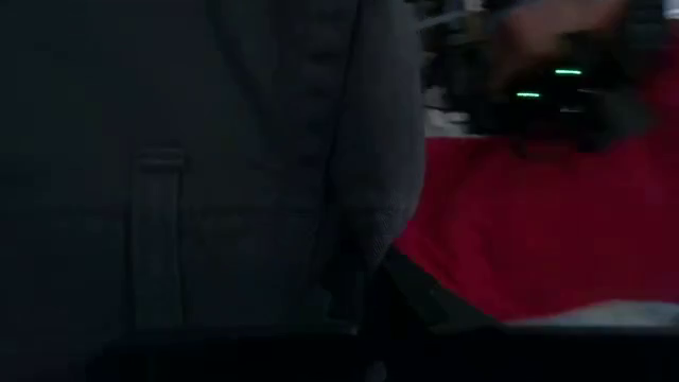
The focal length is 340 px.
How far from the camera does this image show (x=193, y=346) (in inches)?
1.40

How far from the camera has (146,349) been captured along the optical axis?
0.036 m

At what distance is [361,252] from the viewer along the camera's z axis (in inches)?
3.59

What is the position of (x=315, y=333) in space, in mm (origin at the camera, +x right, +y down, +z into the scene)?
(-3, 14, 35)

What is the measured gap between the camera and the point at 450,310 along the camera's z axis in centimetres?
6.2

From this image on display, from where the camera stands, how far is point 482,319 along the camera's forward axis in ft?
0.187

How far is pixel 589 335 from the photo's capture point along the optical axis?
3.6 centimetres

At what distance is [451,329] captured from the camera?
0.166 ft

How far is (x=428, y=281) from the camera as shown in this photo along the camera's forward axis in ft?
0.243

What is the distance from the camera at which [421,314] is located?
6.1 cm
